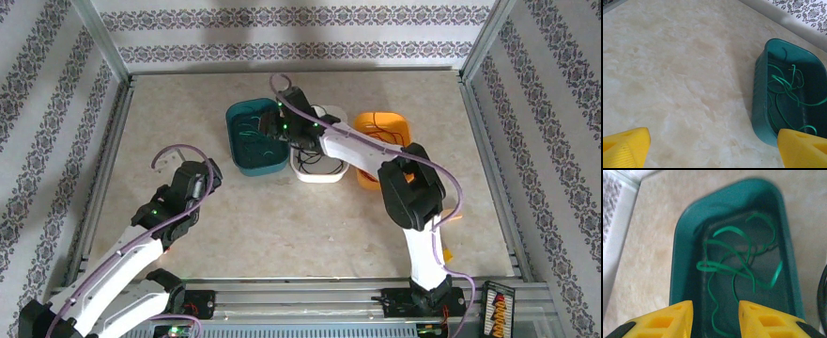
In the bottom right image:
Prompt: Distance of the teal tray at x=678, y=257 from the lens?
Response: Approximately 220 mm

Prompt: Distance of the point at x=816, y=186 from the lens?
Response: Approximately 186 mm

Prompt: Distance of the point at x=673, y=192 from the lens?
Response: Approximately 373 mm

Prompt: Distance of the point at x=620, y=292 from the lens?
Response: Approximately 417 mm

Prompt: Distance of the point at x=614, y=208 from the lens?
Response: Approximately 503 mm

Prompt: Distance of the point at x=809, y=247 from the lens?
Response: Approximately 176 mm

